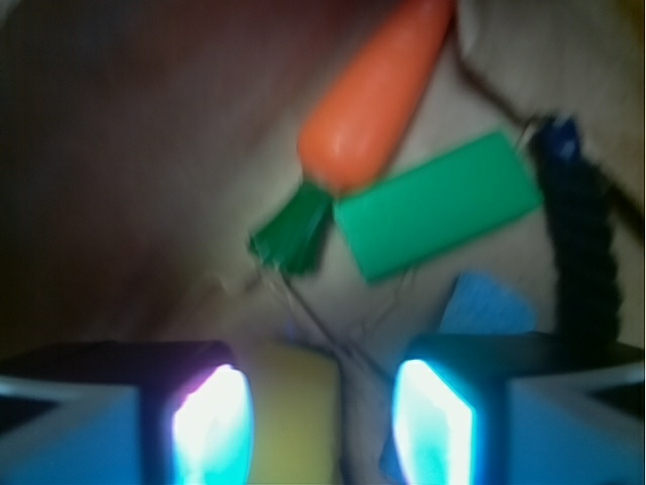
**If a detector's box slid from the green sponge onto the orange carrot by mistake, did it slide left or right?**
left

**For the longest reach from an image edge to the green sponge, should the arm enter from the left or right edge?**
left

